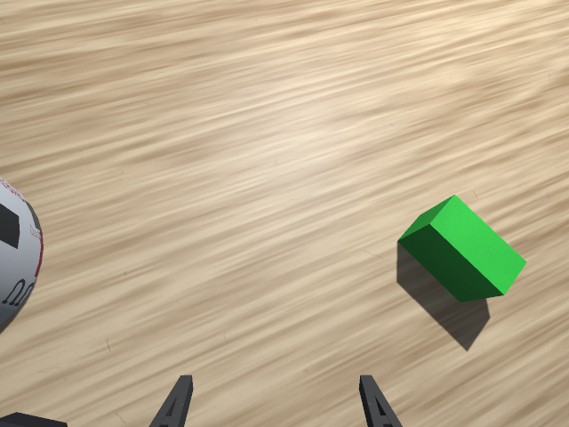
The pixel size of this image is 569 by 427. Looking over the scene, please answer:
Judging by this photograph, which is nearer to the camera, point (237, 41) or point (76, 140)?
point (76, 140)

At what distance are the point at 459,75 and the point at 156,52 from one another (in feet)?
0.580

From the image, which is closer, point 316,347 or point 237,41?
point 316,347

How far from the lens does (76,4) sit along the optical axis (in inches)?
8.08

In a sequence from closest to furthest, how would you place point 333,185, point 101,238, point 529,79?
point 101,238 < point 333,185 < point 529,79

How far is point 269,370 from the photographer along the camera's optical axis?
168mm

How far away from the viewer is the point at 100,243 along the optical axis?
171 millimetres

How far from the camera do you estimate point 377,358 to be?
7.03 inches

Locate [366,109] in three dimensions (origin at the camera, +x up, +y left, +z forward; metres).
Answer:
(0.058, -0.046, 0.220)

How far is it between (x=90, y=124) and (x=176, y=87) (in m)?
0.045

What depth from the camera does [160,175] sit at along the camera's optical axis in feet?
0.609

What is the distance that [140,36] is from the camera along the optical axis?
0.207 m

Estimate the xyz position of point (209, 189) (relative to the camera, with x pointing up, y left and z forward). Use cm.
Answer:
(1.2, 3.6, 18.8)

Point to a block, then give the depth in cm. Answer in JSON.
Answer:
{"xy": [462, 252], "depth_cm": 16.9}

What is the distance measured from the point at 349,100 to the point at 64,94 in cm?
14.5

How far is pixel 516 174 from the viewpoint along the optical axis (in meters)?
0.226

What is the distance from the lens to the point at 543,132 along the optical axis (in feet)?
0.787

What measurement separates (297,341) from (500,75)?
0.206 metres
